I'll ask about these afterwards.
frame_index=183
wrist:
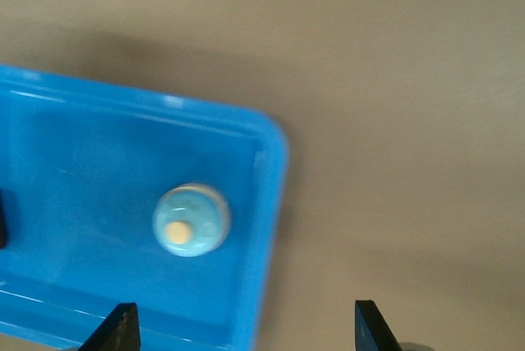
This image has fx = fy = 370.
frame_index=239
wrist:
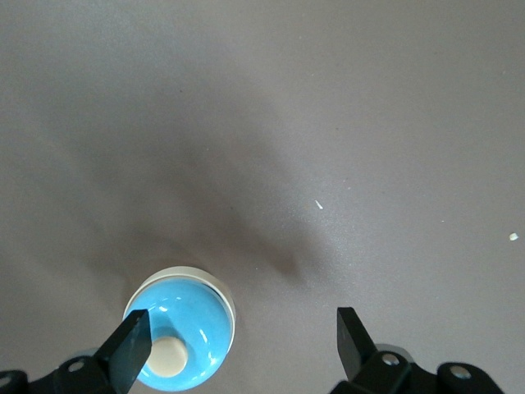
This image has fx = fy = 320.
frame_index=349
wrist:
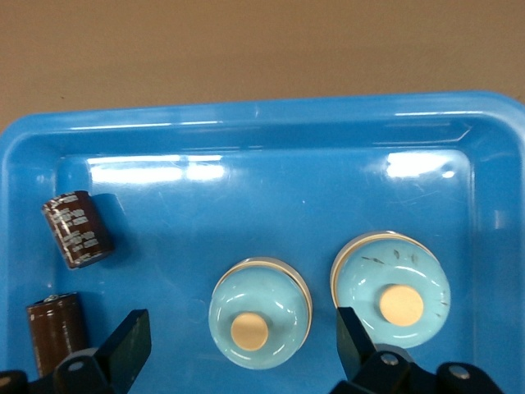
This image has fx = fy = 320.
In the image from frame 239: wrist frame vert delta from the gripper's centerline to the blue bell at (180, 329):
Down by 0.1 centimetres
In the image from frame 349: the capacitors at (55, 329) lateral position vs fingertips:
Left by 12.7 centimetres
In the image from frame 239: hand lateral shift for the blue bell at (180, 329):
Left by 2.9 centimetres
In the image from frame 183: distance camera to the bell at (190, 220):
30.3 centimetres
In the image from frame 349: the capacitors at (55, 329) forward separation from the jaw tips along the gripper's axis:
4.2 centimetres
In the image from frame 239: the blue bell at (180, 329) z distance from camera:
15.1 centimetres
